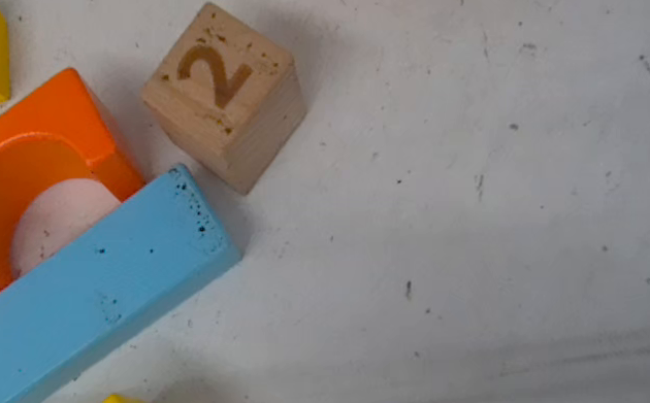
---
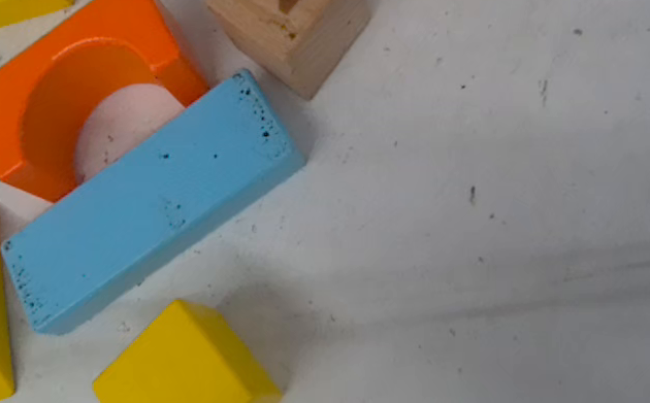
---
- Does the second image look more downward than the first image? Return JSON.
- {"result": "yes"}
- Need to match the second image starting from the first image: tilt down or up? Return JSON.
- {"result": "down"}
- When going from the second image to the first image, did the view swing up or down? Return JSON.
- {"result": "up"}
